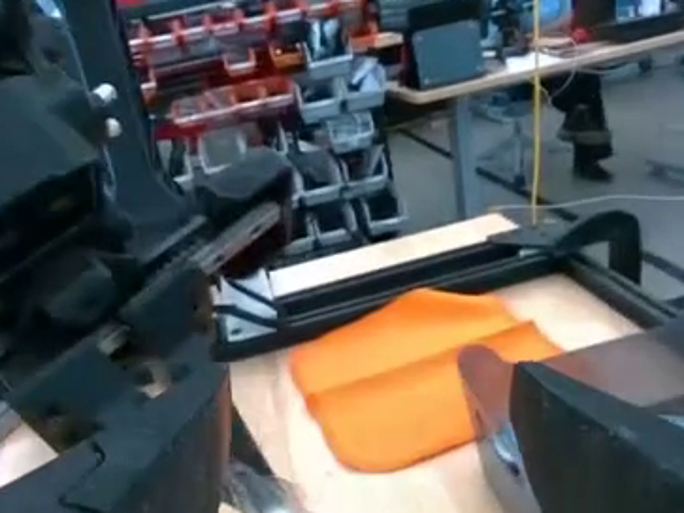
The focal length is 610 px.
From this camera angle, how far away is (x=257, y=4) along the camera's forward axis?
6.573ft

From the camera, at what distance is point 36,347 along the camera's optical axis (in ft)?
0.609

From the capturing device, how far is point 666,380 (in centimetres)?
41.3

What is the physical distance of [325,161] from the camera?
2.183 metres

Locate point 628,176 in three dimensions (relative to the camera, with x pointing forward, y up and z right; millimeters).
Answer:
(3100, 393, 1411)

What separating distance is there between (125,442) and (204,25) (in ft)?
6.863

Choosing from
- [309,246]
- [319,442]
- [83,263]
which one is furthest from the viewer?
[309,246]

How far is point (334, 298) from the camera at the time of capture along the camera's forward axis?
24.23 inches

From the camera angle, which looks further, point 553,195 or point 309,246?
point 553,195

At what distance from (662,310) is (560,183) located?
286.9 centimetres

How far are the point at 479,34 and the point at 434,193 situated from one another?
1.368 metres

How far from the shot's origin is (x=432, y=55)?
6.701ft

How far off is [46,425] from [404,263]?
495 millimetres

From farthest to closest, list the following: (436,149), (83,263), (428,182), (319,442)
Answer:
(436,149)
(428,182)
(319,442)
(83,263)

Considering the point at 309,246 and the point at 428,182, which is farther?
the point at 428,182

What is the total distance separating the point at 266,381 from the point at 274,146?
1.680m

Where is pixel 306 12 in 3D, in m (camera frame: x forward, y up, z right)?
(1.999, 0.789, -0.119)

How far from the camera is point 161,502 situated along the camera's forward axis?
0.068 meters

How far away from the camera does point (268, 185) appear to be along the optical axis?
0.747 feet

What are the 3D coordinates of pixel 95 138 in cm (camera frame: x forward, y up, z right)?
(16.8, 3.3, -6.9)

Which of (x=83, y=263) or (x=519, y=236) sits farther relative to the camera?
(x=519, y=236)

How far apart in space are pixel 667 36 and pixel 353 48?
1128 mm

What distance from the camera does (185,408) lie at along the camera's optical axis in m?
0.082
